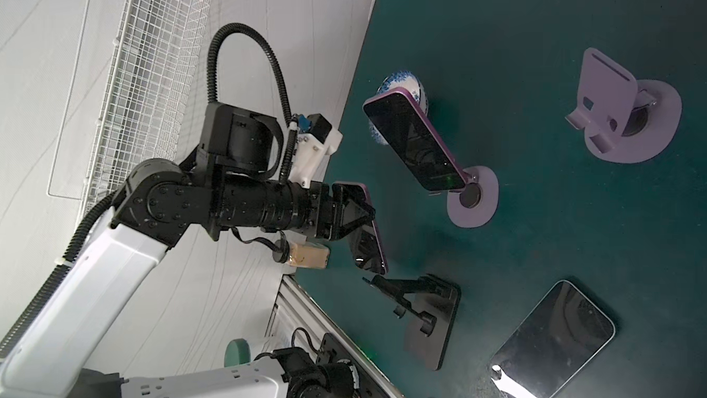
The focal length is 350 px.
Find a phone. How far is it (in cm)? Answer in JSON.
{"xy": [566, 330], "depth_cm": 38.6}
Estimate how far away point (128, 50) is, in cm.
53.1
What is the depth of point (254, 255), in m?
0.781
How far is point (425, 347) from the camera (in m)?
0.513
